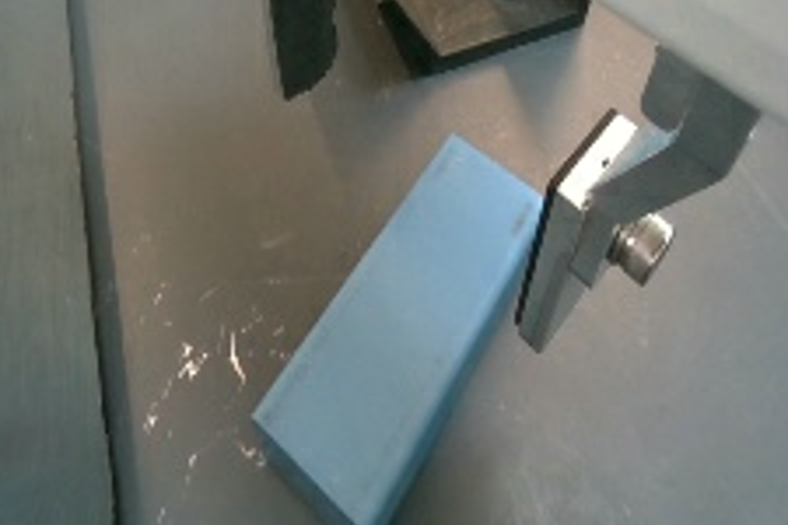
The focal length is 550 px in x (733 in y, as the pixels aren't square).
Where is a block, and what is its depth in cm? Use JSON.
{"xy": [362, 404], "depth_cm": 14.9}
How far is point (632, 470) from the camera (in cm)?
16.9
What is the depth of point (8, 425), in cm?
14.2
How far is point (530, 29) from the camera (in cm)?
24.7
